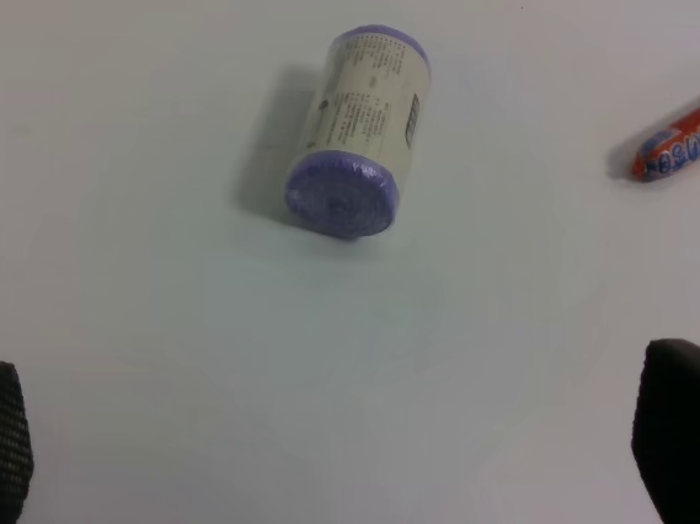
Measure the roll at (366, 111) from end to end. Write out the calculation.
True size ≈ 12.4 cm
Edge pixels: (330, 234), (391, 28)
Apparent size = √((391 − 330)² + (234 − 28)²) = 215 px
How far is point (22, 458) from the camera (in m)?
0.120
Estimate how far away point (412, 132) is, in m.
0.415
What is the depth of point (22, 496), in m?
0.120
